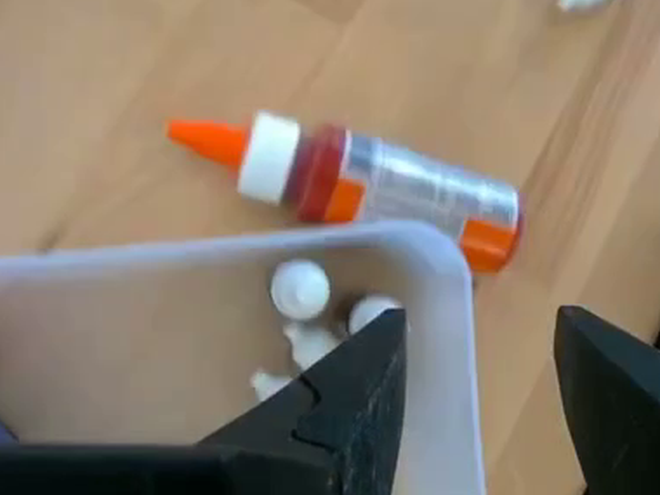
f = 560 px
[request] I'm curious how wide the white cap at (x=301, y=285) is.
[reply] Approx. 1.7 centimetres.
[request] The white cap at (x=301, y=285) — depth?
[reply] Approx. 16.7 centimetres.
